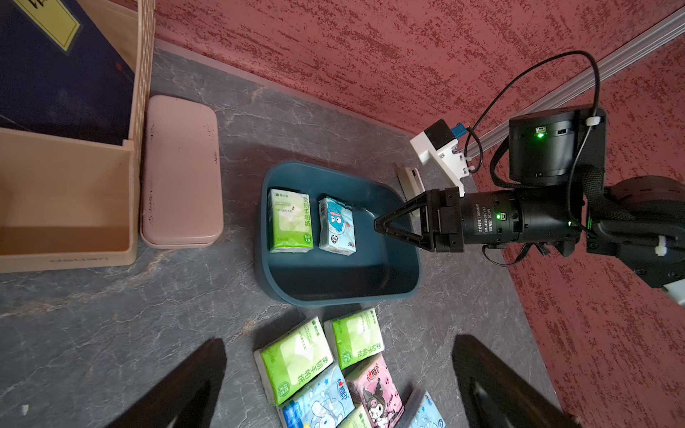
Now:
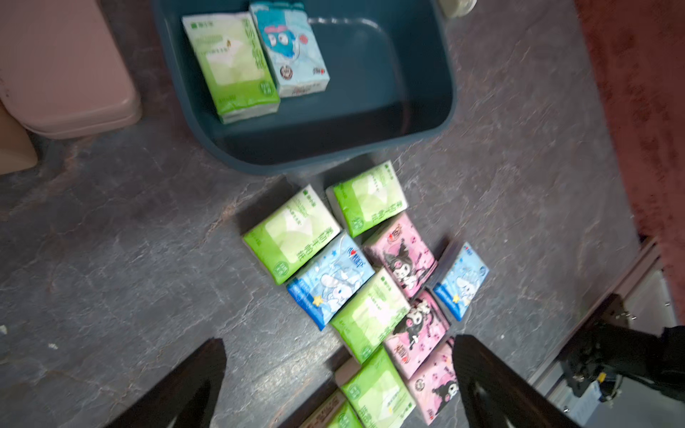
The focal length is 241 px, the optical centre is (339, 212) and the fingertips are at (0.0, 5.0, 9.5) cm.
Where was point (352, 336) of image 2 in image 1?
out of view
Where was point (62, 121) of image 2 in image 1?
[172, 240]
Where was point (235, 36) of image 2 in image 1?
[297, 205]
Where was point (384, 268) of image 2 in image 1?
[362, 404]
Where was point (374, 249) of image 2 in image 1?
[356, 384]
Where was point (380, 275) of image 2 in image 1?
[359, 412]
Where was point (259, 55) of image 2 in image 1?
[308, 218]
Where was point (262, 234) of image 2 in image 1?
[276, 353]
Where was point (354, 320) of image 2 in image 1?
out of view
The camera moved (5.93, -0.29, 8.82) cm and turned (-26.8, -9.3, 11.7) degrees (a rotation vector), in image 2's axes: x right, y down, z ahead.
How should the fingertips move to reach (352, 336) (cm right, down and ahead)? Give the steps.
Same point in image 1: out of view, so can't triangulate
Estimated depth ≈ 22.3 cm
Right of the camera ≈ 1.2 cm
Down from the camera ≈ 10.8 cm
From the fingertips = (right, down, depth) - fingertips = (1.2, 10.8, 22.3) - (0.0, 5.0, 9.5) = (1.2, 5.8, 12.8) cm
Would the fingertips close on that exact spot? no
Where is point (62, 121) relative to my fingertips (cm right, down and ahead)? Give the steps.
Same point in image 1: (172, 240)
Lens distortion: small
With the camera's turn undone = (172, 240) rotated by (26.8, 9.3, -11.7) degrees = (218, 155)
Parallax in x = 218 - 62 = 156 px
Pixels from centre = 218 - 339 = -121 px
Depth = (focal length · move right - pixels from centre · move ahead) / parallax = (241 · 5.93 - (-121) · 8.82) / 156 = (1429.13 - (-1067.22)) / 156 = 2496.35 / 156 = 16.0 cm
Right of the camera ≈ -18.5 cm
Down from the camera ≈ -5.7 cm
From the fingertips = (right, down, depth) - fingertips = (-18.5, -5.7, 16.0) - (0.0, 5.0, 9.5) = (-18.5, -10.7, 6.5) cm
Would the fingertips close on that exact spot? no
